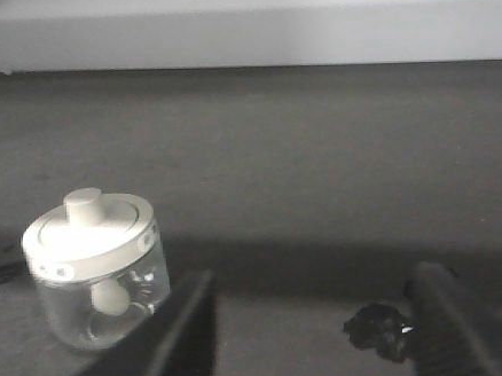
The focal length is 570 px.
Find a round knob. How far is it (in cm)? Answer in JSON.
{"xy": [84, 203], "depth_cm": 35.8}
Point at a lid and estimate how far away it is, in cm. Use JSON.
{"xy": [96, 234], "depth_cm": 35.7}
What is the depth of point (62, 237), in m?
0.36
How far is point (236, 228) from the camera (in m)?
0.51
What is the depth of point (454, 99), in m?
0.75
